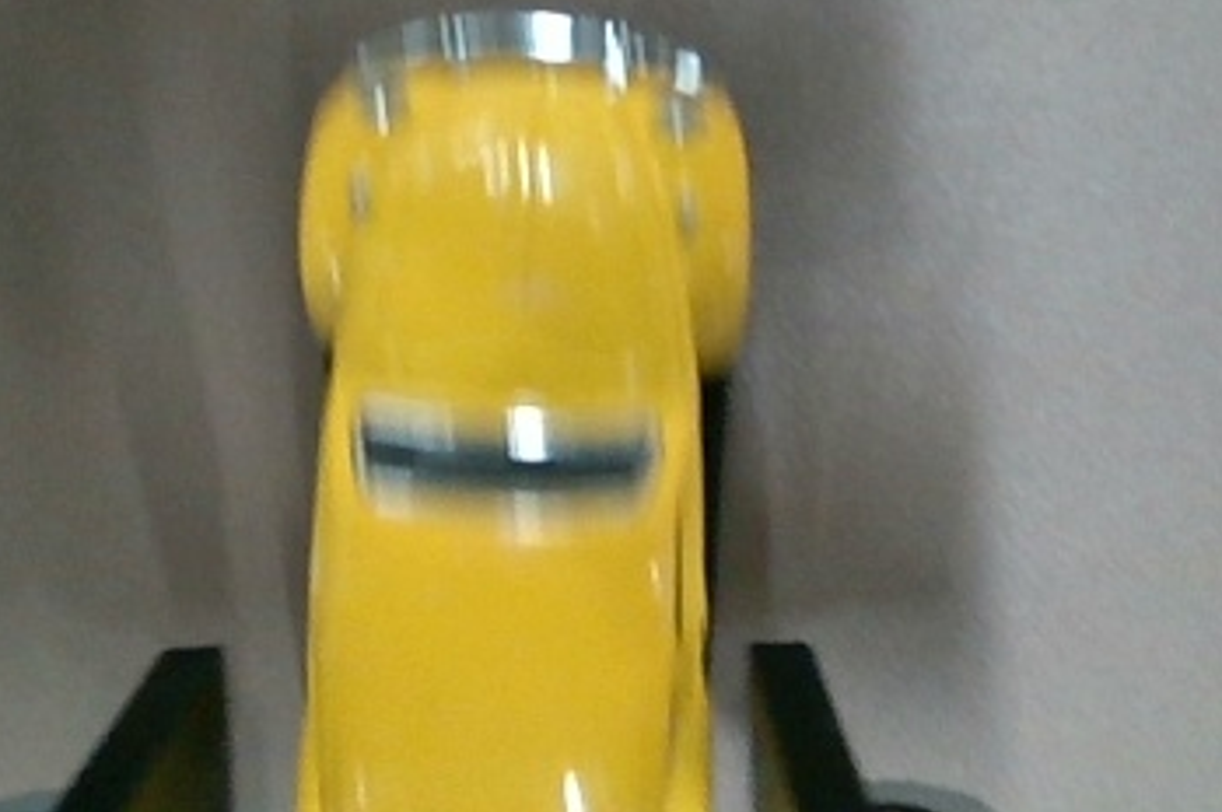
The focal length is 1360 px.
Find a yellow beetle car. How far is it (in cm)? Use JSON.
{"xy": [526, 180], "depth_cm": 13.1}
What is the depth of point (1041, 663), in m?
0.160
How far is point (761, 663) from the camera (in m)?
0.148
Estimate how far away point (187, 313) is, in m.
0.157
